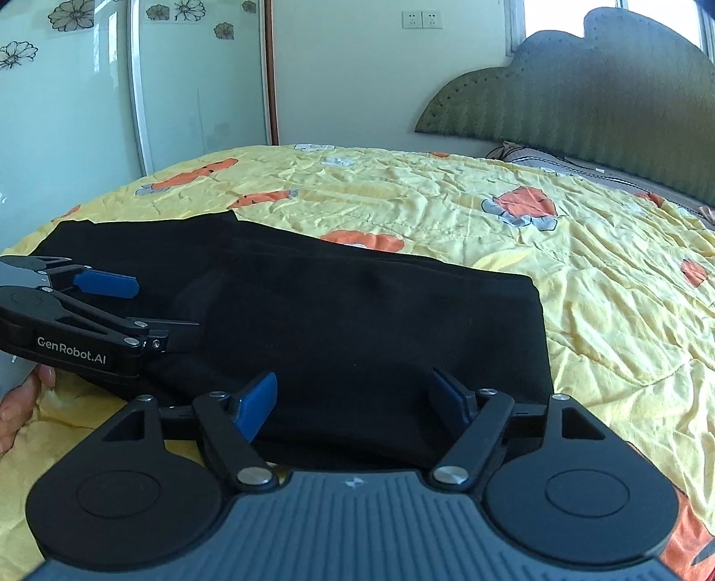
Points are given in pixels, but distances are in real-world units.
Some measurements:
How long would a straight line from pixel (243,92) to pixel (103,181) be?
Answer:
Somewhere around 799 mm.
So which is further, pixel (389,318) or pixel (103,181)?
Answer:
It's pixel (103,181).
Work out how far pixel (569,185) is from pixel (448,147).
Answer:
Looks like 909 mm.
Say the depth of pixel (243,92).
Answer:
1278 mm.
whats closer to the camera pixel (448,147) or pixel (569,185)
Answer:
Pixel (569,185).
